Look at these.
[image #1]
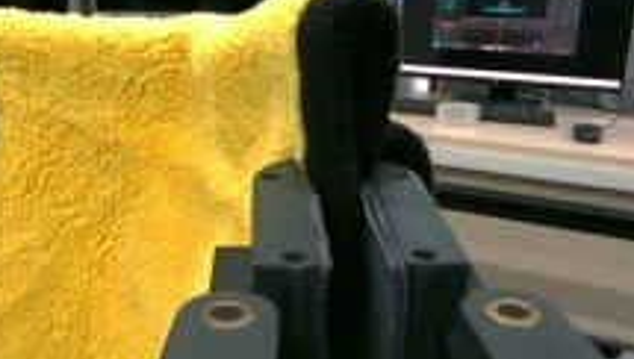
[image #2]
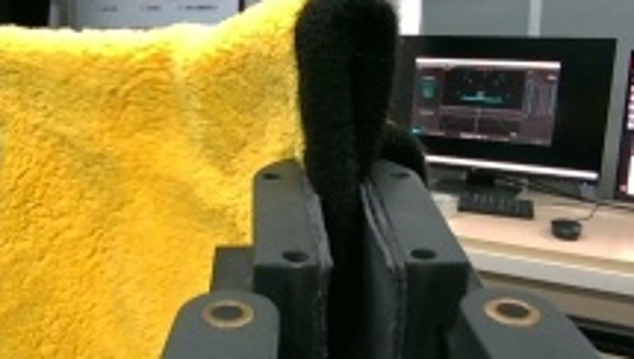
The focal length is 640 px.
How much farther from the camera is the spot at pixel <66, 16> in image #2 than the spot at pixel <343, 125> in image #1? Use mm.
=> 1592
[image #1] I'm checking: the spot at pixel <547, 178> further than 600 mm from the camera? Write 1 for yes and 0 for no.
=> 1
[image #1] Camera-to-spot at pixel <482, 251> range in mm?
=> 1497
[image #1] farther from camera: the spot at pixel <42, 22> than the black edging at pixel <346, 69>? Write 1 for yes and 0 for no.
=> 1
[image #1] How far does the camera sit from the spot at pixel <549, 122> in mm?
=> 1572
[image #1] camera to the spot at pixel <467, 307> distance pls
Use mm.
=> 71
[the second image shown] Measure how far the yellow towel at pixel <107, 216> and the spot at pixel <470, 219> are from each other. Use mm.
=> 1427
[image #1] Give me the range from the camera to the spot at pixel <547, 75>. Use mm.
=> 1715
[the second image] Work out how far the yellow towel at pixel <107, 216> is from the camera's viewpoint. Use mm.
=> 168
